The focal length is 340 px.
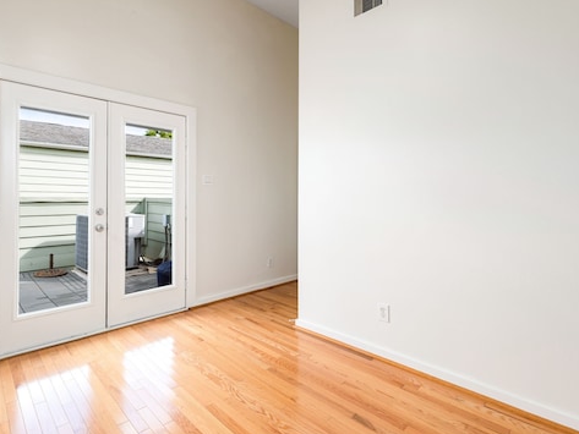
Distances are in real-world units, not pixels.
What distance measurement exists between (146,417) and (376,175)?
2.23m

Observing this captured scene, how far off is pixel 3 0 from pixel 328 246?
3176 mm

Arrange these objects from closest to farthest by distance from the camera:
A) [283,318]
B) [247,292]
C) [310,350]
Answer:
[310,350]
[283,318]
[247,292]

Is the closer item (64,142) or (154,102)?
(64,142)

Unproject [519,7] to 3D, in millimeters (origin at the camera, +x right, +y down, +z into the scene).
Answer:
(1373, -1262, 2066)

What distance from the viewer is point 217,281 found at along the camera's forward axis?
3.92m

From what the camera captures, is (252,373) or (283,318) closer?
(252,373)

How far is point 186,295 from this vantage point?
3.58 metres

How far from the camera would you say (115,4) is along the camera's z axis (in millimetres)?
2859

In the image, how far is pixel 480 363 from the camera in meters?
2.31

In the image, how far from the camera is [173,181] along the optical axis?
3.41m

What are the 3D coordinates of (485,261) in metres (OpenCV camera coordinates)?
(1.24, 0.27, 2.26)

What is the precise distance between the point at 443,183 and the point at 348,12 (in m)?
1.67

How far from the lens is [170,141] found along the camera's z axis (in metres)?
3.36

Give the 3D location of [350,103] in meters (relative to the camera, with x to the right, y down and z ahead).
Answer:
(0.51, -0.96, 2.84)

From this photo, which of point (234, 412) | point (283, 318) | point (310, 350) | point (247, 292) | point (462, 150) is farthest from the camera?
point (247, 292)

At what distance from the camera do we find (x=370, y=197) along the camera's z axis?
9.06 ft

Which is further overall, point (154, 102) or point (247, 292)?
point (247, 292)

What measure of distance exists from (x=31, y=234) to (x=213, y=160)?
1.87 meters

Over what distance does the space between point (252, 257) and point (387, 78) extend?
2.63m

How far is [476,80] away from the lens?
2233mm

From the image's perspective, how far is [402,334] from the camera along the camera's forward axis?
2647 mm

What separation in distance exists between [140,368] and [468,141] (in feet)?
8.98
